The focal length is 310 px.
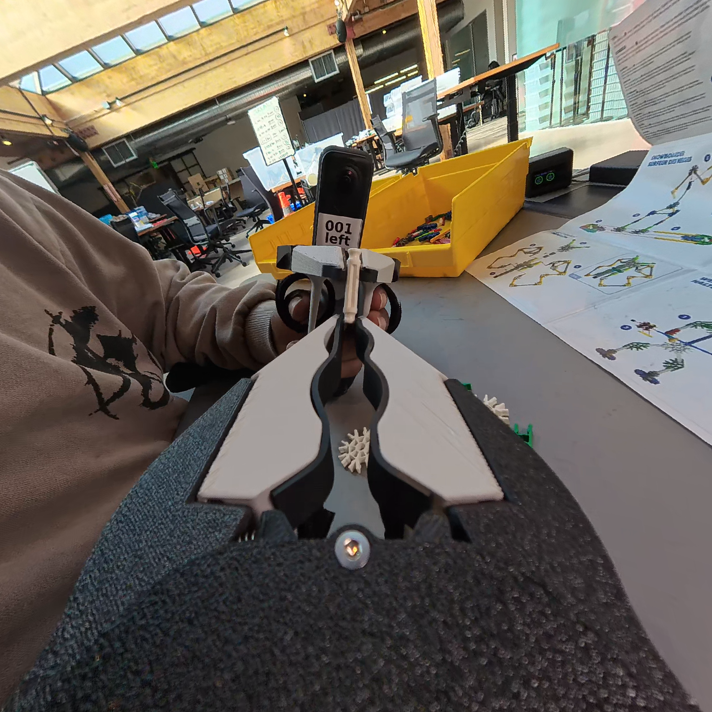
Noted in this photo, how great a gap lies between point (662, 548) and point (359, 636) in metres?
0.179

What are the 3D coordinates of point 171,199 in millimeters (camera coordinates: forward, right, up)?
(3686, -2249, 1919)

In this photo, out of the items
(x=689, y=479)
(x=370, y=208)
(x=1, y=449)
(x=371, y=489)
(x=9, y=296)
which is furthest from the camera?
(x=370, y=208)

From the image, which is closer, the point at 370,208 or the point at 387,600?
the point at 387,600

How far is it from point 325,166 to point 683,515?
306 millimetres

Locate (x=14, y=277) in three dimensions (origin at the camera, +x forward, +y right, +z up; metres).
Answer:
(0.242, -0.273, 0.064)

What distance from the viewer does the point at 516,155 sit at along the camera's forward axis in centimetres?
45.7

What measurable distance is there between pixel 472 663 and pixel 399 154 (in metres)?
4.276

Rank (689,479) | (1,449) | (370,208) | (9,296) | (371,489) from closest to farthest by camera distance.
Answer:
(371,489), (689,479), (1,449), (9,296), (370,208)

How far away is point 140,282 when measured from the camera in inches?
13.90

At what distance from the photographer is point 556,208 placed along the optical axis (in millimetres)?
491

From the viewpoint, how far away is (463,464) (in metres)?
0.071

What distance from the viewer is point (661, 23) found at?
291 mm

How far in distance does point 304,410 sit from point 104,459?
0.815 feet

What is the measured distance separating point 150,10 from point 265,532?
572.4cm

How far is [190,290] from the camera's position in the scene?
36.7 centimetres

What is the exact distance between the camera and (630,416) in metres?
0.197

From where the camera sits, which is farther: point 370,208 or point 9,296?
point 370,208

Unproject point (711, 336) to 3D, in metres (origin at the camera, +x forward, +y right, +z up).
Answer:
(0.222, 0.252, 0.015)

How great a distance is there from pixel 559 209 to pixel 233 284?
11.716ft

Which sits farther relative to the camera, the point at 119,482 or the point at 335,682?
the point at 119,482

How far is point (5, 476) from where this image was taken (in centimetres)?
18.2

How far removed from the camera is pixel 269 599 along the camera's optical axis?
0.047 meters
